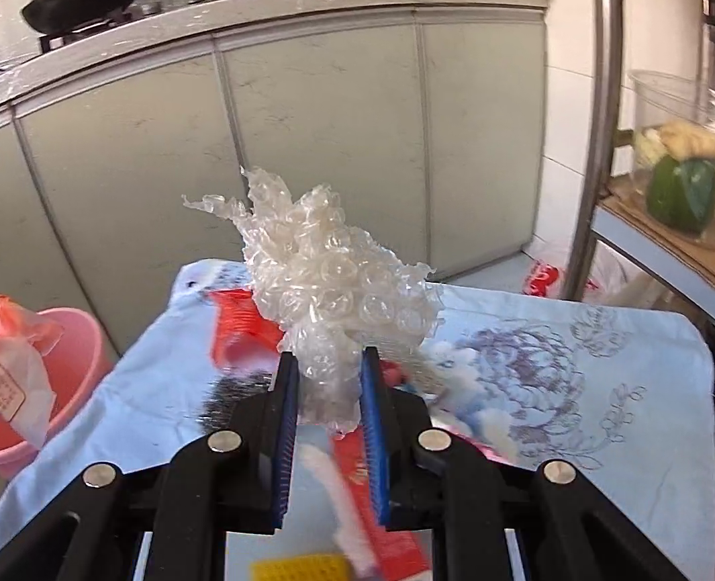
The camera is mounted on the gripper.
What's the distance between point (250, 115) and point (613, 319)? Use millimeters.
651
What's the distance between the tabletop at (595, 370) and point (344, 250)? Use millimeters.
264
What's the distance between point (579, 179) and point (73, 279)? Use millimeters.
1198
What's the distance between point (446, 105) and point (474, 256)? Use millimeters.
443
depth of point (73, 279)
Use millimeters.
704
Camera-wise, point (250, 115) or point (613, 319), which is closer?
point (613, 319)
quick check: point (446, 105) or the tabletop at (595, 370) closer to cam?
tabletop at (595, 370)
